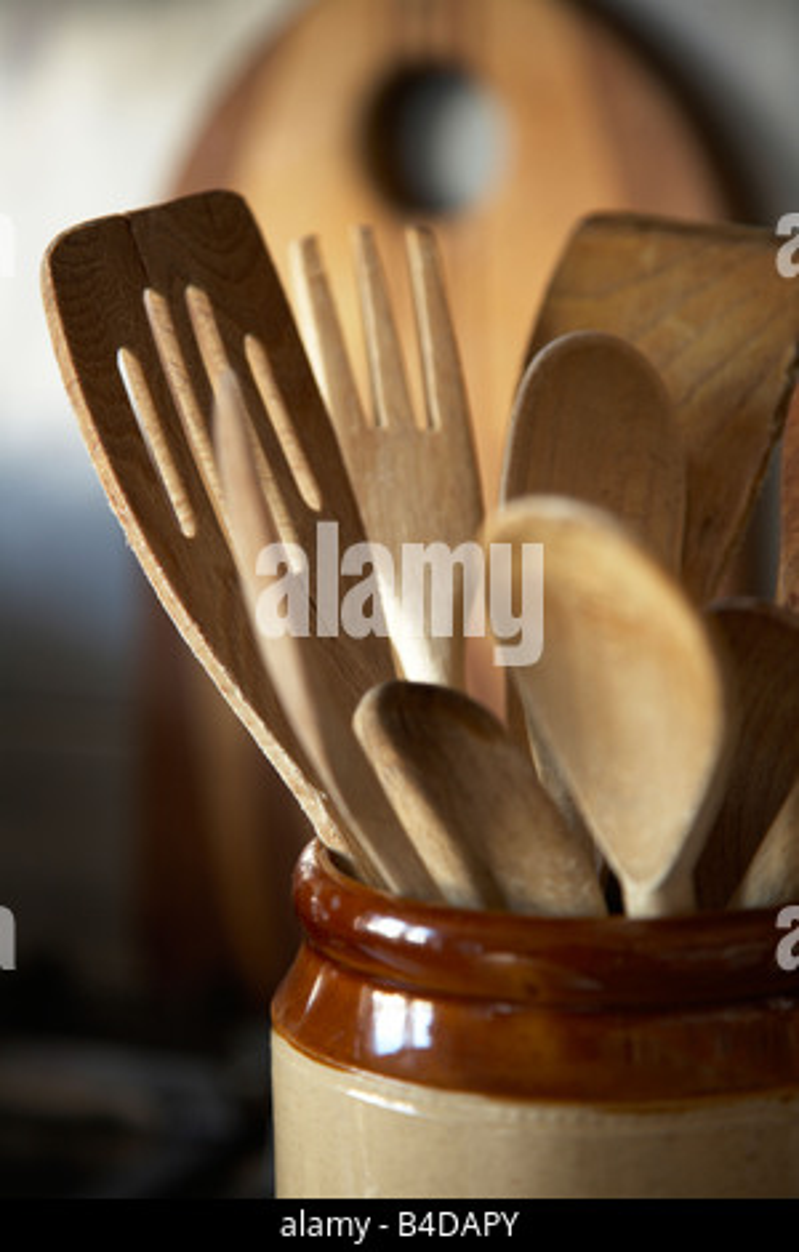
Could you tell me how long the wooden spatula slot at pixel 155,440 is in the real world? Measure in cm. Return JSON.
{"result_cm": 4.9}
Could you tell me how long the wooden fork tine at pixel 435,334 is in the real world? Measure in cm. Return JSON.
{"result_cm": 5.8}
I need to know which of the wooden fork tine at pixel 435,334 and the wooden spatula slot at pixel 155,440 is farther from the camera. Return JSON.
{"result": "wooden fork tine"}
Looking at the wooden fork tine at pixel 435,334, how wide is it? Measure in cm. Return JSON.
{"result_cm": 1.0}
